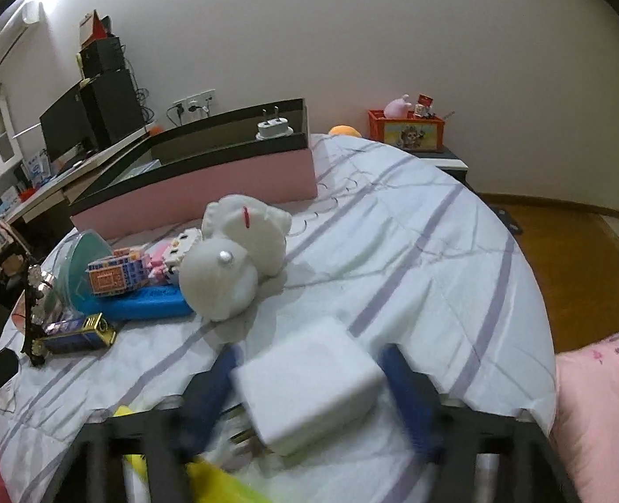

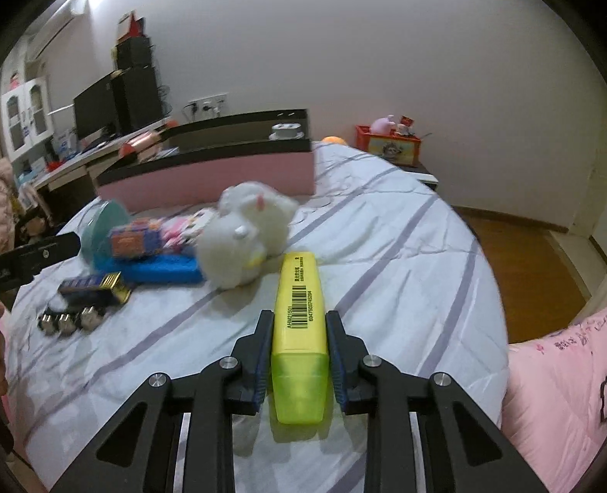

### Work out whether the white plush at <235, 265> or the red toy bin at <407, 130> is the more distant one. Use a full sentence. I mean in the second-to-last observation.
Comparing the white plush at <235, 265> with the red toy bin at <407, 130>, the object at greater depth is the red toy bin.

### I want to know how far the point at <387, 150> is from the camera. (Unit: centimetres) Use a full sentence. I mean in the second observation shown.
The depth of the point at <387, 150> is 107.6 cm.

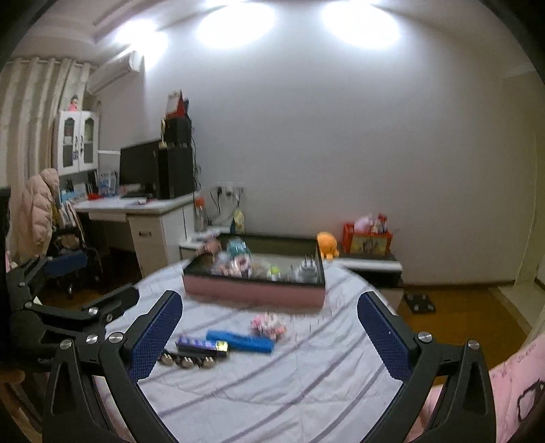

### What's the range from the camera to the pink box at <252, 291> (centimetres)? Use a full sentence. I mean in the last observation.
The distance from the camera to the pink box at <252, 291> comes out to 37.4 cm.

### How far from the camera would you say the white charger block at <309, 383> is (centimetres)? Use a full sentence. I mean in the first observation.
The distance from the camera to the white charger block at <309, 383> comes out to 8.6 cm.

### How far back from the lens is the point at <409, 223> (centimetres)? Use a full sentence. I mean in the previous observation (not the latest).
The point at <409, 223> has a depth from the camera of 18.5 cm.

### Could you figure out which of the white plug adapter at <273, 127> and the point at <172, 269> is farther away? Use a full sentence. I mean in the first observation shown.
Of the white plug adapter at <273, 127> and the point at <172, 269>, the more remote from the camera is the white plug adapter at <273, 127>.

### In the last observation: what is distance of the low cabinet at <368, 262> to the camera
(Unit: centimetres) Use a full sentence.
Measured from the camera, the low cabinet at <368, 262> is 118.7 cm away.

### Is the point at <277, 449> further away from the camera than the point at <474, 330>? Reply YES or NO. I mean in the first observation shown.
NO

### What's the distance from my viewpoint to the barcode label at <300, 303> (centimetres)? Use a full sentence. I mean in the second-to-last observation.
By my estimate, the barcode label at <300, 303> is 10.8 cm from the camera.

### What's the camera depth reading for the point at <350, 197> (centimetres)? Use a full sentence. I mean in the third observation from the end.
The depth of the point at <350, 197> is 21.8 cm.

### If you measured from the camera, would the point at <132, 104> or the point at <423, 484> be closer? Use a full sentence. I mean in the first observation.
Comparing how far the point at <132, 104> and the point at <423, 484> are from the camera, the nearer is the point at <423, 484>.

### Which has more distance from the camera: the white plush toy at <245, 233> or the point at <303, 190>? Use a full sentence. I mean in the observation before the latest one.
Looking at the point at <303, 190> and the white plush toy at <245, 233>, the one further back is the point at <303, 190>.

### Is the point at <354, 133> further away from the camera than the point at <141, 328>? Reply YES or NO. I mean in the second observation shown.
YES

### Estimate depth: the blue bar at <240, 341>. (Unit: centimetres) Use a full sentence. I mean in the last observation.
Measured from the camera, the blue bar at <240, 341> is 27.4 cm away.

